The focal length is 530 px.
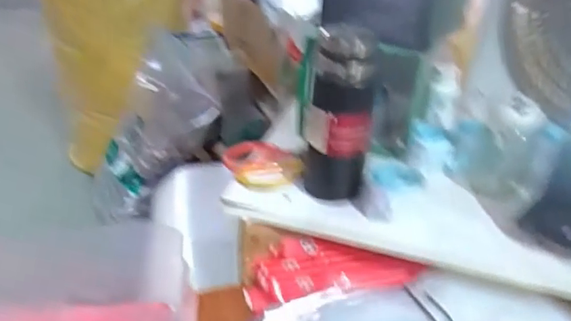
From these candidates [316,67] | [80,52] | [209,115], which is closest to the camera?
[316,67]

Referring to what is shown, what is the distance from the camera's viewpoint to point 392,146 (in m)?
0.769

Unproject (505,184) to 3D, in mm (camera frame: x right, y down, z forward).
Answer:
(299, 33, 718)

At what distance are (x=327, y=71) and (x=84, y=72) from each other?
1224 mm

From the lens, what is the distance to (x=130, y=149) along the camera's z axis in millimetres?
1450

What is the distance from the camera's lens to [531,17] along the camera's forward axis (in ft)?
2.432

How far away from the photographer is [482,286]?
635mm

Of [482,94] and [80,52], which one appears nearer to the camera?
[482,94]

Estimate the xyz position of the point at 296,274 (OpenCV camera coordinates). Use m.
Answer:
(0.014, 0.147, 0.691)

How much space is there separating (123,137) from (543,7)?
119.7cm

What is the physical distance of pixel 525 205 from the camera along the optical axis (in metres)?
0.686

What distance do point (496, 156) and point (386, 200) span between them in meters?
0.202

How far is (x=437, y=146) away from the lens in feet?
2.414

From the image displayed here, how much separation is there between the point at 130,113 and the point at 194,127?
243 millimetres

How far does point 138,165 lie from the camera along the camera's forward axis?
1.445 metres

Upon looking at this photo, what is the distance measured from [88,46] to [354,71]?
120.1 cm

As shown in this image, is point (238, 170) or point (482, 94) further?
point (482, 94)

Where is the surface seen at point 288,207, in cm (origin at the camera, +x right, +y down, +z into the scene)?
(0.3, 5.9, 66.6)

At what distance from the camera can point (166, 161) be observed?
4.774 ft

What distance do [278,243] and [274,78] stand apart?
97.4 cm

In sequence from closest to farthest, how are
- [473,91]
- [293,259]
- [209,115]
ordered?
[293,259], [473,91], [209,115]

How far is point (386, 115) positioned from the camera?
2.811 feet

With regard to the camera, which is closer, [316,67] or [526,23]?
[316,67]
